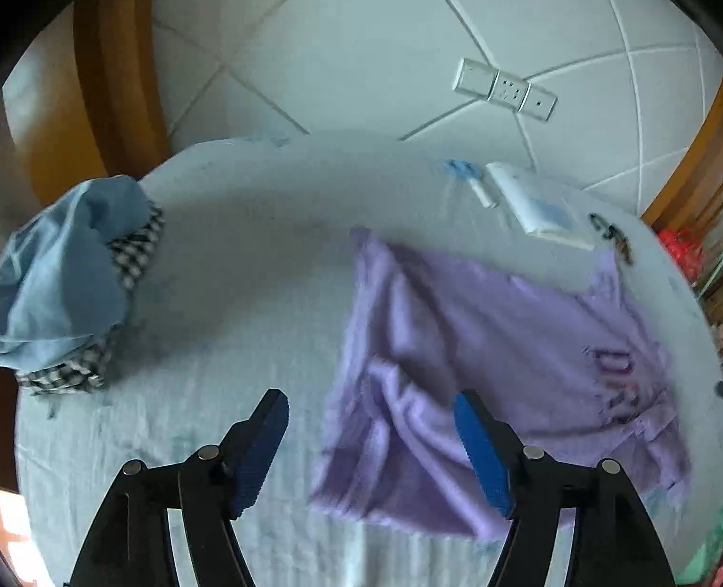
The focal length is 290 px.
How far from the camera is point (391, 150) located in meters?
0.443

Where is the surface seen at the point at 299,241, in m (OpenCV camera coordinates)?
(-0.066, -0.056, 0.303)

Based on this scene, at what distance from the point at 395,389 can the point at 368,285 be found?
10.4cm

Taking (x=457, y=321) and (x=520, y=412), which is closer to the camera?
(x=520, y=412)

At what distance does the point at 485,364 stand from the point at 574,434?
0.412 ft

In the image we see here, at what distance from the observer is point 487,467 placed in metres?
0.069

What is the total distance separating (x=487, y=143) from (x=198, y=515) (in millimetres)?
778

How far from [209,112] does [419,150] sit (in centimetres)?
45.4

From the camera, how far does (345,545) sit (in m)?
0.150

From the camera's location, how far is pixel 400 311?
0.266 metres

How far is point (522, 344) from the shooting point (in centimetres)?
26.2

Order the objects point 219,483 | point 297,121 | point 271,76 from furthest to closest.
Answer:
point 297,121 → point 271,76 → point 219,483

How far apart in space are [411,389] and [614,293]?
1.260 feet

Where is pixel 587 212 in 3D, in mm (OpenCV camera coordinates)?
(471, -183, 459)

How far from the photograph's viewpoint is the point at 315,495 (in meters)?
0.171

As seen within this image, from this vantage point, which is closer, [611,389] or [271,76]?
[611,389]

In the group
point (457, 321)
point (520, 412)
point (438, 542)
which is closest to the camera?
point (438, 542)

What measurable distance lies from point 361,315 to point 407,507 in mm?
167

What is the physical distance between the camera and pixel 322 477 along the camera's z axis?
0.179m

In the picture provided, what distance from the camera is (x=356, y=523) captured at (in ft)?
0.527

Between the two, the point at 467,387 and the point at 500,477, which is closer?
the point at 500,477

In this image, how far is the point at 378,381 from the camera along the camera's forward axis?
0.226m

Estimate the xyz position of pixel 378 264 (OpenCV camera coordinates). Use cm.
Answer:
(1.7, -3.0, 29.6)
